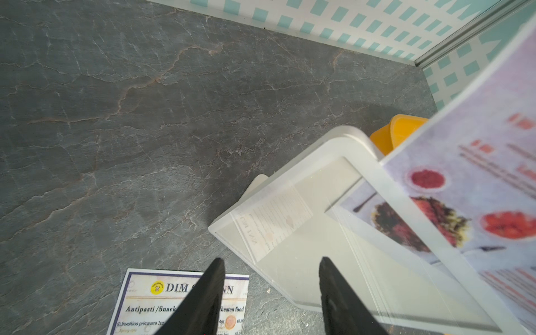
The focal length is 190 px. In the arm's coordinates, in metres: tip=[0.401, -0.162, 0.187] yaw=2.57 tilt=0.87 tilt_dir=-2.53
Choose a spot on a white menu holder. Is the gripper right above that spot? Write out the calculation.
White menu holder: at (278, 228)
Going straight down, the gripper lands at: (215, 244)
Gap right in the picture: about 0.032 m
Gap up in the picture: about 0.018 m
Picture right, in the arm's axes = (cos(yaw), sin(yaw)) = (cos(2.57), sin(2.57)) = (-0.841, 0.541)
Picture up, in the arm's axes = (-sin(yaw), cos(yaw)) = (-0.541, -0.841)
Move = gap right * picture right + gap up * picture up = 0.032 * (-0.841, 0.541) + 0.018 * (-0.541, -0.841) = (-0.037, 0.002) m
Goal = tip + move = (0.401, -0.162) + (-0.037, 0.002) = (0.364, -0.160) m
Length of the move = sqrt((-0.037)^2 + 0.002^2) = 0.037 m
Lined up (within 0.02 m)? 0.037 >= 0.02, so no
